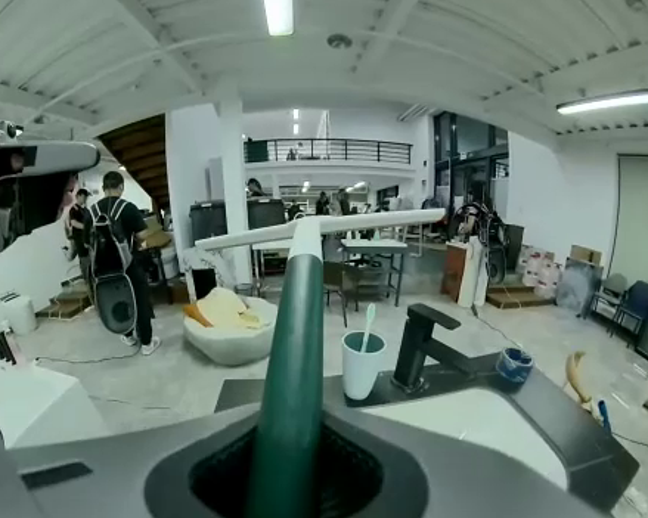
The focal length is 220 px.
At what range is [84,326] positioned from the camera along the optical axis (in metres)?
1.792

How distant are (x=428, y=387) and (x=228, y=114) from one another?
310.5cm

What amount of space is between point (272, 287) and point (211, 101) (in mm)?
2488

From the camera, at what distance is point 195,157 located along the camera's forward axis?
123.03 inches

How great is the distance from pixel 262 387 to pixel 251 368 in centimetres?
129.8

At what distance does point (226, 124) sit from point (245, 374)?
2.718 metres

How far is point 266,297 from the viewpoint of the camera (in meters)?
2.665

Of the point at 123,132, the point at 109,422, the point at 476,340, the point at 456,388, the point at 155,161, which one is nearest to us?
the point at 456,388

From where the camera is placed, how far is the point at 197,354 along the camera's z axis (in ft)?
5.287

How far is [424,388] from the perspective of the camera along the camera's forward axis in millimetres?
432

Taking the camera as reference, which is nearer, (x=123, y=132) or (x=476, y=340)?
(x=476, y=340)

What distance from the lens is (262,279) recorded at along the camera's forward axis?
2.796m

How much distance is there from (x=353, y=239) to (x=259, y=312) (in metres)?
1.511

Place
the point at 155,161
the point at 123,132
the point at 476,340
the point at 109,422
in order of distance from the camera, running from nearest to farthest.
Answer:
the point at 109,422
the point at 476,340
the point at 123,132
the point at 155,161

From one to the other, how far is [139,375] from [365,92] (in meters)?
3.945

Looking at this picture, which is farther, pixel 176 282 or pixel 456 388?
pixel 176 282

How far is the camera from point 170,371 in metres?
1.369

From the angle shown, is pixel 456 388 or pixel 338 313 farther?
pixel 338 313

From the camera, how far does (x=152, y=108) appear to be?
214.9 centimetres

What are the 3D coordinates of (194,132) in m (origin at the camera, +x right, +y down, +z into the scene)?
(-1.983, -2.109, 3.020)

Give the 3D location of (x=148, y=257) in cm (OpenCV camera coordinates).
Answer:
(-231.8, -8.7, 243.6)

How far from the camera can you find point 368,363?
0.369 metres

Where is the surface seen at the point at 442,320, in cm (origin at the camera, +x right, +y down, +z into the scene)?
(21.4, 10.5, 37.3)
